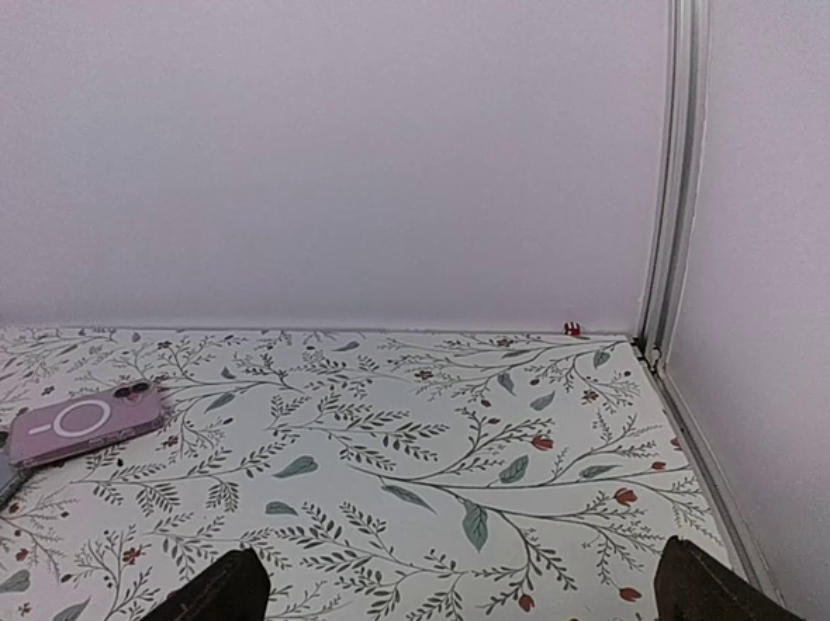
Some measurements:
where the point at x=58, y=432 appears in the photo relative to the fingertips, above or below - above
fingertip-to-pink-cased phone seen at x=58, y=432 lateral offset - 327 mm left
